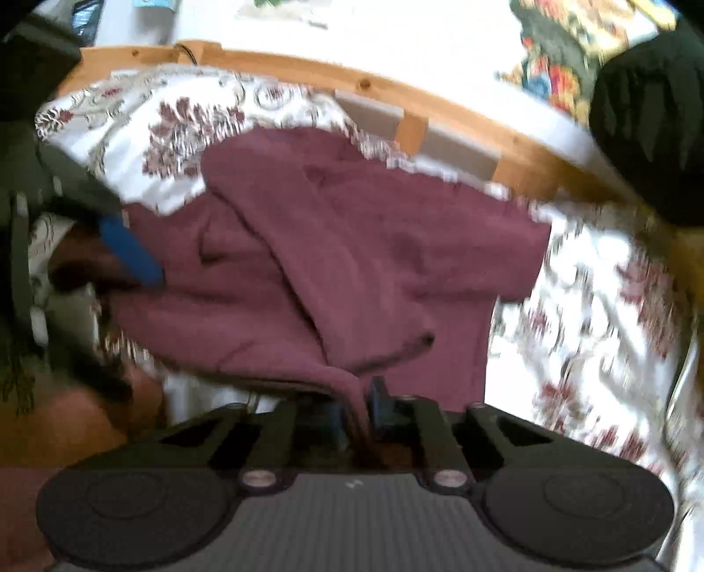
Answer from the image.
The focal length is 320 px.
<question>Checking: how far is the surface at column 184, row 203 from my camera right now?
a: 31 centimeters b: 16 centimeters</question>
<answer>a: 31 centimeters</answer>
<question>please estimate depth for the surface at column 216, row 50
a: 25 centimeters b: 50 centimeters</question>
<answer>b: 50 centimeters</answer>
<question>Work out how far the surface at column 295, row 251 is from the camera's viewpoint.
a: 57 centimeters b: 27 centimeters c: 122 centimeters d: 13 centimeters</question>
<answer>b: 27 centimeters</answer>
